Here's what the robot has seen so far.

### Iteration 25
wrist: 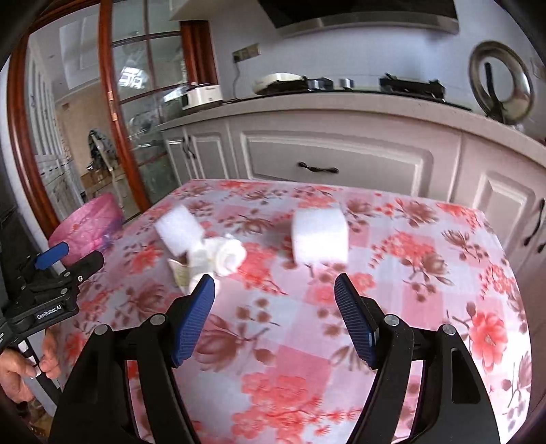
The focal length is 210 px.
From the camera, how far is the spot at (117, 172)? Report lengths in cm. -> 204.1cm

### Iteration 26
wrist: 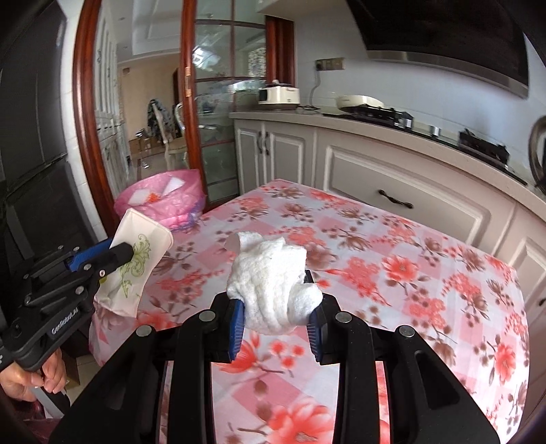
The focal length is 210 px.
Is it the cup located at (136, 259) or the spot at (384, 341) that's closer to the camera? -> the spot at (384, 341)

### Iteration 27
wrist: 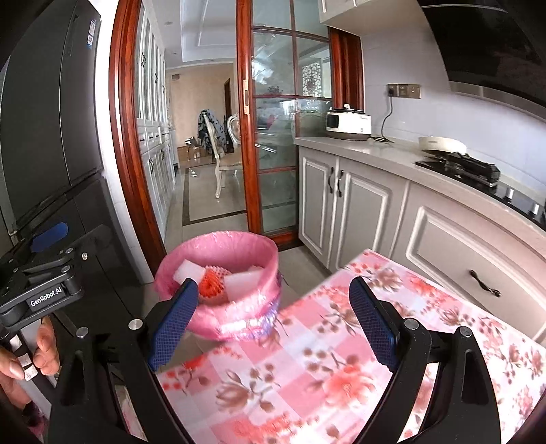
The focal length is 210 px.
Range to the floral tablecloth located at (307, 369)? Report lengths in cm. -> 26.0cm
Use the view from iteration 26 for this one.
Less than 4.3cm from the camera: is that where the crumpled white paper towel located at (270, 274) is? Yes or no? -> no
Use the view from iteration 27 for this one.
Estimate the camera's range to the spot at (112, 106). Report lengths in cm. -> 70.9cm
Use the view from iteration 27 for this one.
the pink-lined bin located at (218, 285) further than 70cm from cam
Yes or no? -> no
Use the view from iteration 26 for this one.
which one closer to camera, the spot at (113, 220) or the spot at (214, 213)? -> the spot at (214, 213)
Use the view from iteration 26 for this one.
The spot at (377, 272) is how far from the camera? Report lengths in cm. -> 32.2cm
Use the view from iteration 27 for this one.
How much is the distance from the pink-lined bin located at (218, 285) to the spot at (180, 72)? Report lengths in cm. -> 556.4cm
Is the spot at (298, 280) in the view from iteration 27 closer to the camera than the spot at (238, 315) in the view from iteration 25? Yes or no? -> no
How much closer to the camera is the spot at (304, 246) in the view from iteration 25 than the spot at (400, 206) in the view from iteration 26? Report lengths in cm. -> 32.3cm
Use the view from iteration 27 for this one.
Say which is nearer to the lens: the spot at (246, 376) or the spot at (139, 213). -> the spot at (246, 376)
